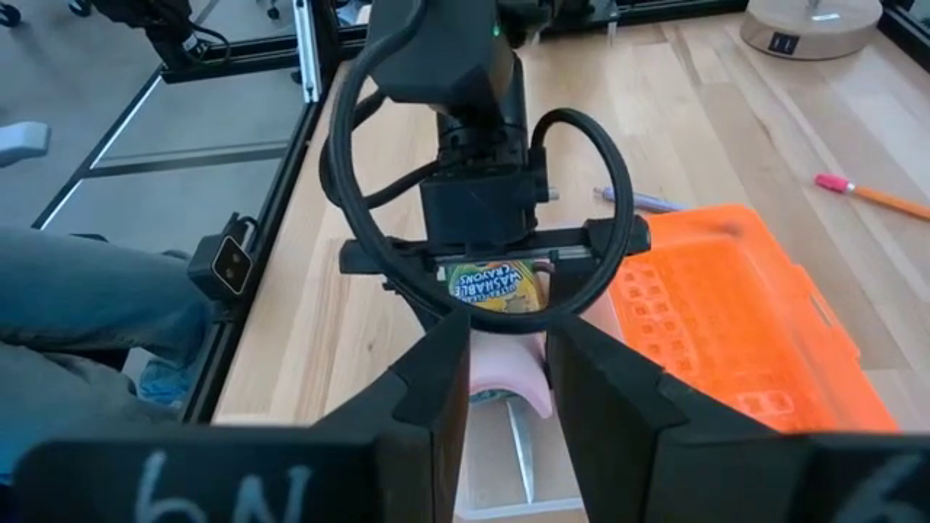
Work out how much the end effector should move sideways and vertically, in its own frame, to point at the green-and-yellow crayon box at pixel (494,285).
right by 0.2 in and down by 1.4 in

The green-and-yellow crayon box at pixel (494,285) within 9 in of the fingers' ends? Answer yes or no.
yes

